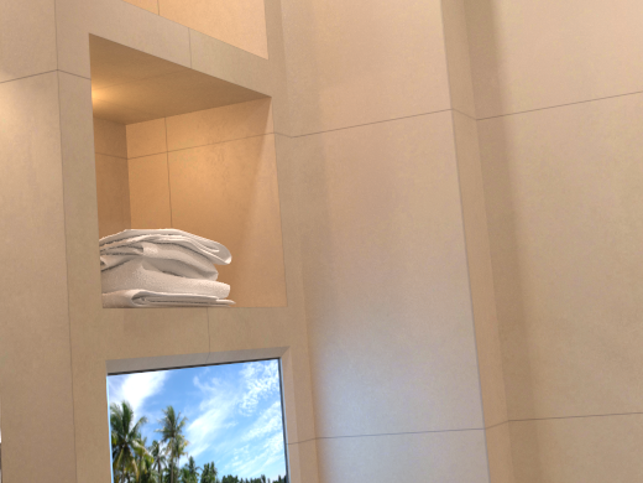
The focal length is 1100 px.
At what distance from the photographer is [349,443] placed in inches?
89.8

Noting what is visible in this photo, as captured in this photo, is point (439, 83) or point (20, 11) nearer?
point (20, 11)

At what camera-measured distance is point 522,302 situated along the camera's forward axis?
2284 mm

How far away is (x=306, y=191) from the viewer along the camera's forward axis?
2.36m

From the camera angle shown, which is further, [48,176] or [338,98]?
[338,98]

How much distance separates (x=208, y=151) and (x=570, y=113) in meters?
0.78

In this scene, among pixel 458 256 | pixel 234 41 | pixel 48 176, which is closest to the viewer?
pixel 48 176

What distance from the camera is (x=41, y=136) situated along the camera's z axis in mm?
1709

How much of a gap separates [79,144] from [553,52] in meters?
1.06

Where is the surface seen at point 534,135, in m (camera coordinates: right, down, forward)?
(0.45, -0.22, 2.29)

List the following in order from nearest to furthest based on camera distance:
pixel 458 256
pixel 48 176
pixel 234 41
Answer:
pixel 48 176 → pixel 458 256 → pixel 234 41

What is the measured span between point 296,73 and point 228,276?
463mm

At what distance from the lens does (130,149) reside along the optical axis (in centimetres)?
248

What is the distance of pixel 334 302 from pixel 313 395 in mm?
199

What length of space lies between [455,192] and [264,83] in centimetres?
46

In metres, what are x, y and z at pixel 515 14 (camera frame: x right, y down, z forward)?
(0.42, -0.49, 2.32)

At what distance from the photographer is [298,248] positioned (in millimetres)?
2351

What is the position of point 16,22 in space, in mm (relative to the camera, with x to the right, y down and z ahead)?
(-480, -345, 1744)

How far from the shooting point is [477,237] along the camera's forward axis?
2.26m

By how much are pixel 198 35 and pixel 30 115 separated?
0.47 meters

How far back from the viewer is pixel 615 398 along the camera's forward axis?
219 centimetres

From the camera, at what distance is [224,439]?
2.04 m

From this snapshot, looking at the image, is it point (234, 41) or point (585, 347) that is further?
point (234, 41)
